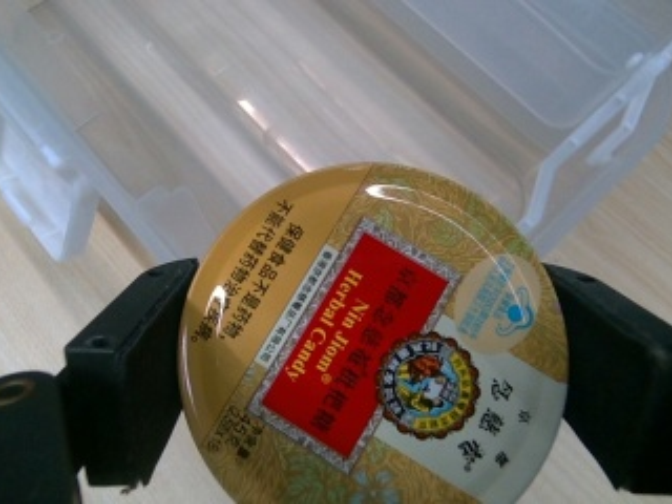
**depth of pixel [311, 208]
I need it in centimeters. Round it.**
8 cm.

**Where in the image can you see the round gold candy tin? If it isn't there, say "None".**
[376, 337]

